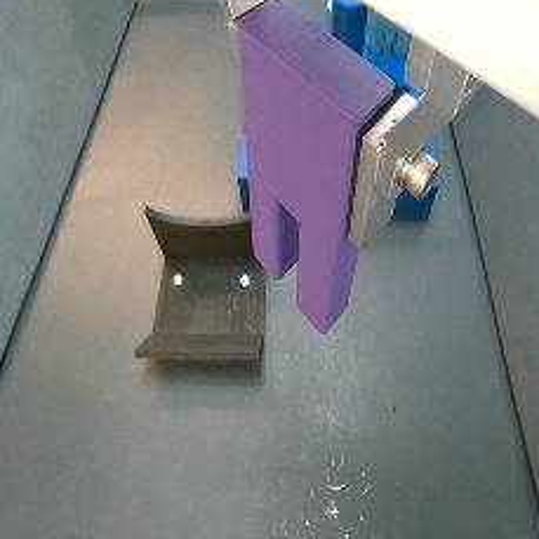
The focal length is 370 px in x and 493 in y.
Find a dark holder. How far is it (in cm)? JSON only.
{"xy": [213, 293], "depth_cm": 40.6}
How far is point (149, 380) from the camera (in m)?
0.37
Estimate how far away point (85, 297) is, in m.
0.41
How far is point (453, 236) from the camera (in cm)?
43.9
